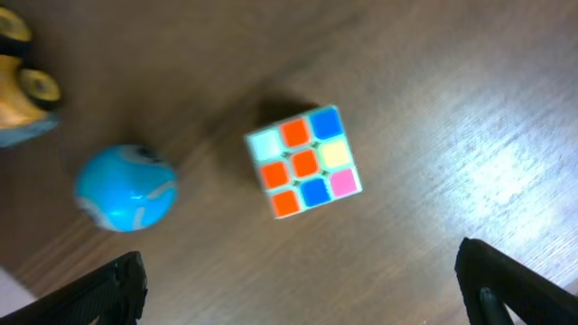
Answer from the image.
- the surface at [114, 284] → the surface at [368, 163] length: 7.7 inches
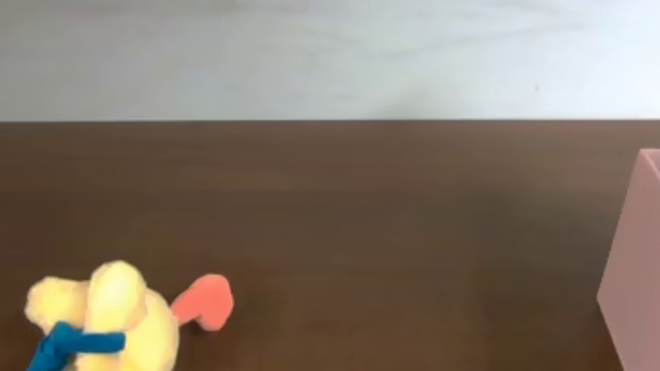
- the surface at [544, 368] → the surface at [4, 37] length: 23.8 inches
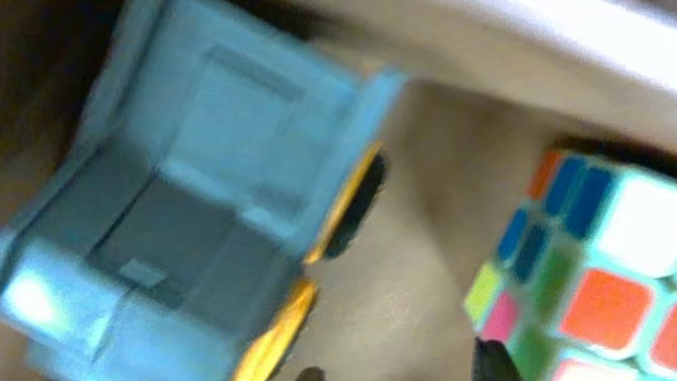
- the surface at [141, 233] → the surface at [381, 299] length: 3.6 inches
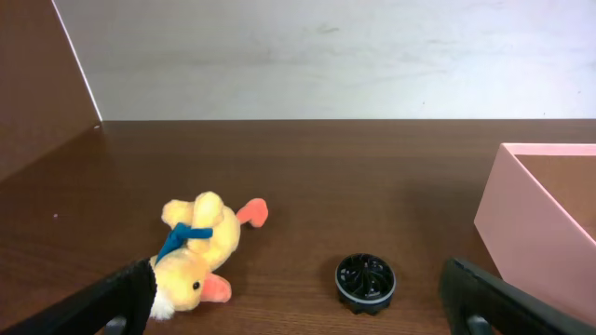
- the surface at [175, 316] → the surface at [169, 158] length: 12.5 inches
